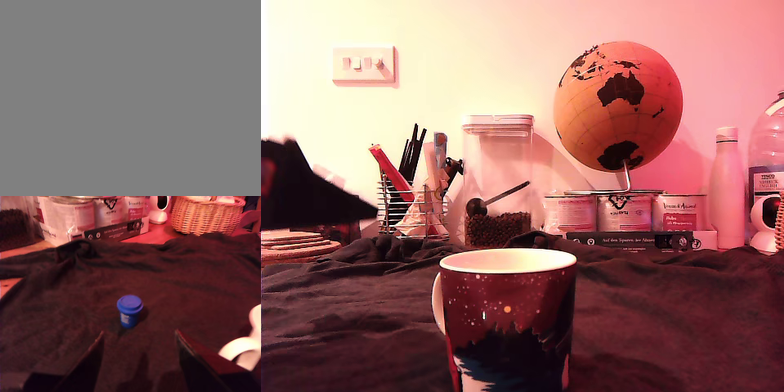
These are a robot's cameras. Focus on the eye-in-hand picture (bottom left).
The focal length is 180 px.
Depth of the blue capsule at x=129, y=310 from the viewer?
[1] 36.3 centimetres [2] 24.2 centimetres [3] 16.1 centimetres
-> 2
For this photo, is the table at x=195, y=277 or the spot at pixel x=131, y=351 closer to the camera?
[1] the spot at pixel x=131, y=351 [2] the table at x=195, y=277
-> 1
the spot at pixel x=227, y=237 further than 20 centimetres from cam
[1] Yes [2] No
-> 1
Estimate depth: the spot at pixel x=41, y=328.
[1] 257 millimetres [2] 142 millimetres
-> 1
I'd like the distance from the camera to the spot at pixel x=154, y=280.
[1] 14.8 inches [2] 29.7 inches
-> 1
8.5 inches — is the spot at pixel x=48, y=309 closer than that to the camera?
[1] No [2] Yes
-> 1
